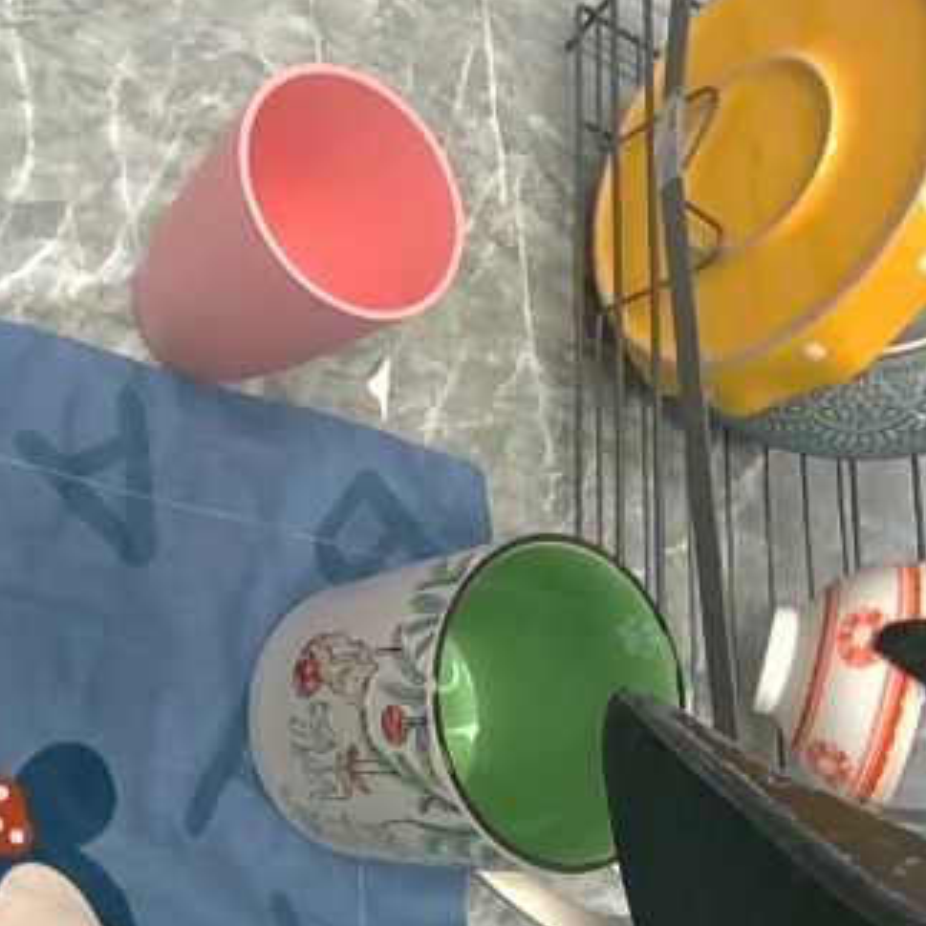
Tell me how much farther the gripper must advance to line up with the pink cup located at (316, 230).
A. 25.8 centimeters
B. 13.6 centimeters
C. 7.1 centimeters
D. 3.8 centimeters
A
